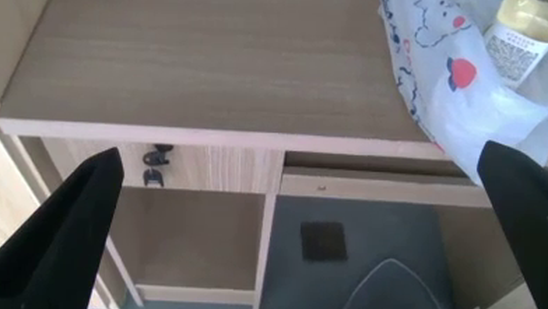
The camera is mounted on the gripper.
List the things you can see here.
Desk, drawer, patterned plastic bag, bottle-like container with a label, small black object, gripper fingers

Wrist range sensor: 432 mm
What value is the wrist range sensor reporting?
432 mm

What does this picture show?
A wooden desk seen from above, with a patterned plastic bag on its right side, a drawer and open shelf space below, and black gripper fingers at the edges.

hey which is further back, point 510,133 or point 158,281
Return JSON.
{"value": "point 158,281"}

closer one? point 313,274 / the bag @ 438,32
Return JSON.
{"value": "bag @ 438,32"}

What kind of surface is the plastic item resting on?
It is resting on a brownish wood-grain desktop.

